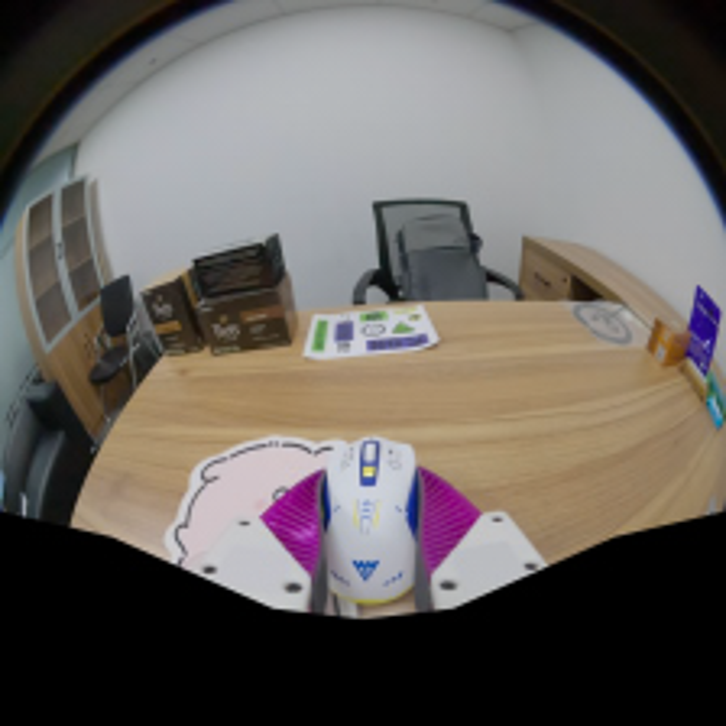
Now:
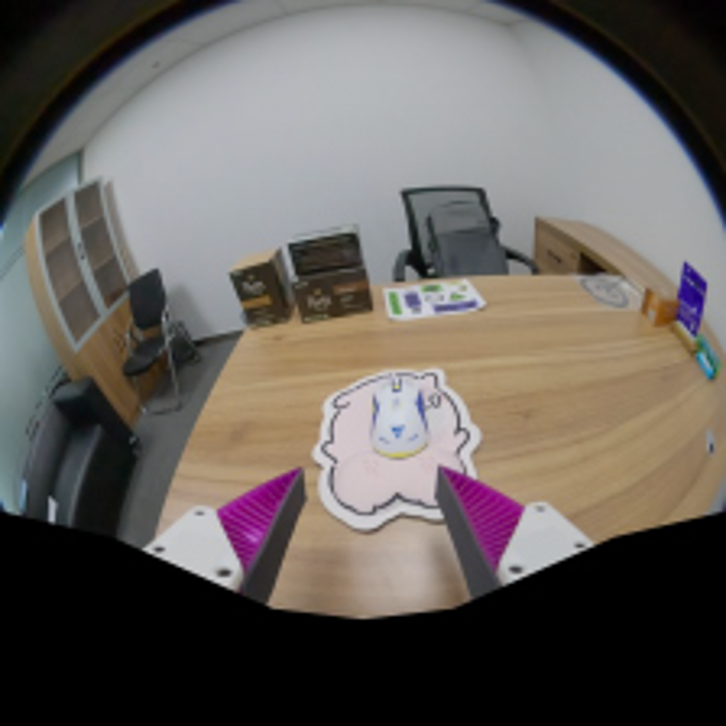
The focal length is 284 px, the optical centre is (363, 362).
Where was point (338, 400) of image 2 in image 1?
[208, 469]
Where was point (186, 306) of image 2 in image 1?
hidden
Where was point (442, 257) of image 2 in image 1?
[412, 278]
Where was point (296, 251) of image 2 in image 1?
[201, 267]
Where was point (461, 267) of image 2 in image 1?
[433, 290]
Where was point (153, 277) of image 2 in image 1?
[124, 283]
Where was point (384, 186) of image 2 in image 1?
[359, 198]
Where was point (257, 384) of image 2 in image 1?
[146, 428]
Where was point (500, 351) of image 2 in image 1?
[446, 416]
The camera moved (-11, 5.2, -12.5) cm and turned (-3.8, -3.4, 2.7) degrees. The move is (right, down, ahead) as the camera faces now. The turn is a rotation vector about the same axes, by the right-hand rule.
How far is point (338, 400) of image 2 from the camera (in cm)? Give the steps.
Same point in image 1: (208, 469)
Lens distortion: too large to triangulate
Depth by eye ≈ 39.7 cm
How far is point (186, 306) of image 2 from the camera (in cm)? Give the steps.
Same point in image 1: hidden, so can't triangulate
Depth by eye ≈ 195.0 cm
